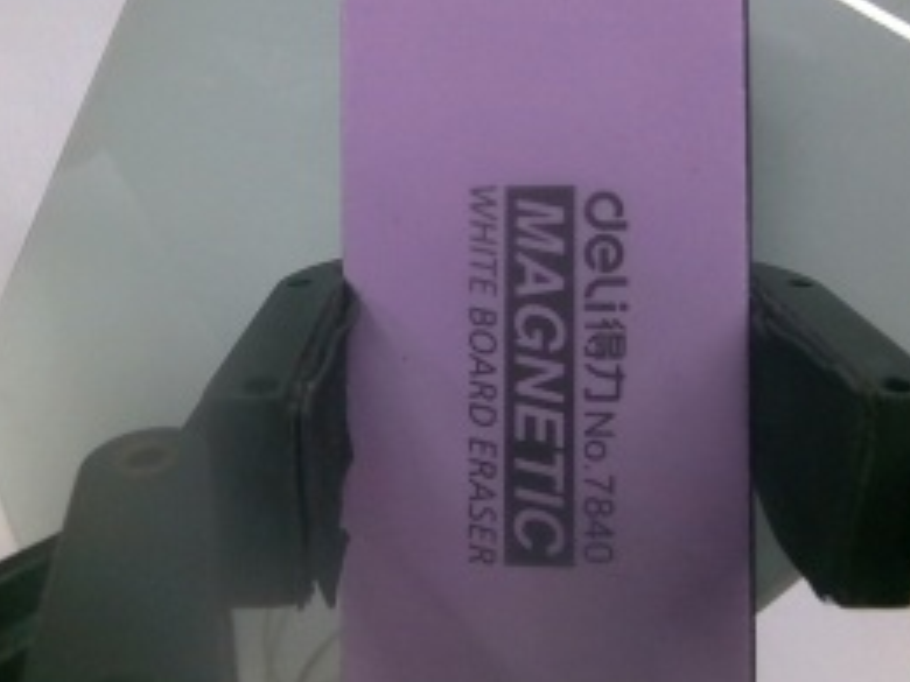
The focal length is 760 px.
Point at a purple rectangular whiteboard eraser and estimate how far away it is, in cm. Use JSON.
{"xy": [547, 243], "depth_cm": 8.4}
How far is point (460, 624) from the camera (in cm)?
8.4
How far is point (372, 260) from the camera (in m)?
0.089
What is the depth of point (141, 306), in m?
0.206
